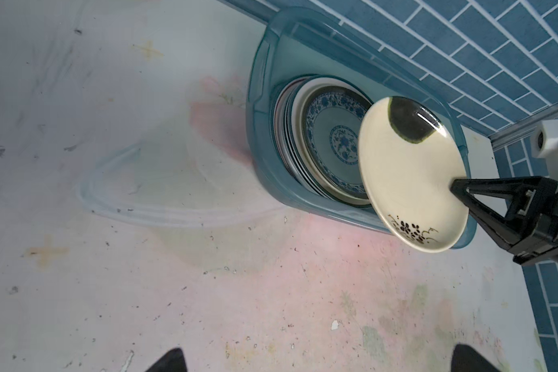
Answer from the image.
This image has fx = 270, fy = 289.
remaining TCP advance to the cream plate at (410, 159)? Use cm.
Approx. 22.3 cm.
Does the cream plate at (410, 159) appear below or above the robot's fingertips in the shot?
The cream plate at (410, 159) appears above the robot's fingertips in the shot.
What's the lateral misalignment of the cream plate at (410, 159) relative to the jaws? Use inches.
4.0 in to the right or so.
